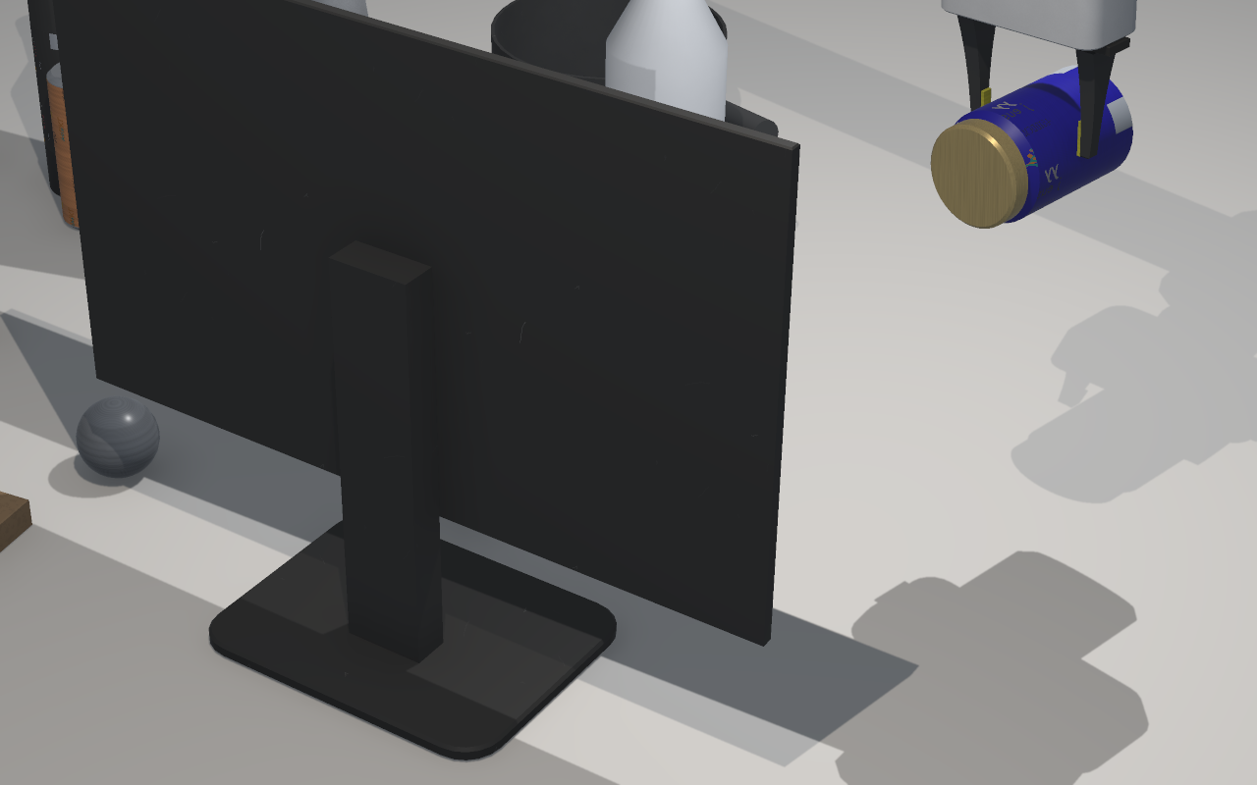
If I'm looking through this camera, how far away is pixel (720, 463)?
That's 1.35 m.
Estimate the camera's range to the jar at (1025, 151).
It's roughly 1.44 m from the lens.
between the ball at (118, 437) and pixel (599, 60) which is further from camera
I'd go with pixel (599, 60).
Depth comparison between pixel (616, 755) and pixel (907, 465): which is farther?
That's pixel (907, 465).
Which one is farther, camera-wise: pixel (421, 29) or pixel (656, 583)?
Farther: pixel (421, 29)
